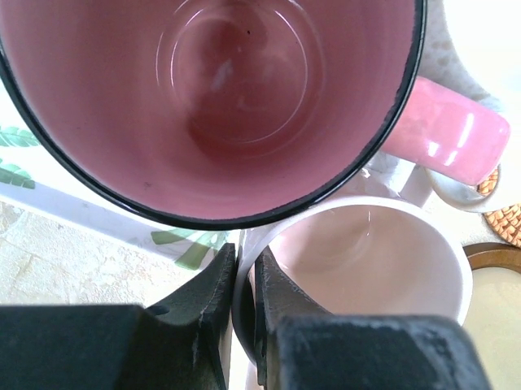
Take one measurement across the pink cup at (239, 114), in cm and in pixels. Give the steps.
True size: about 11.0 cm
Endpoints: (22, 114), (496, 114)
Size in pixels = 496 - 22 = 474 px
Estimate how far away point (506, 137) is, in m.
0.083
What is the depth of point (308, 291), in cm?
17.7
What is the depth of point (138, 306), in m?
0.035
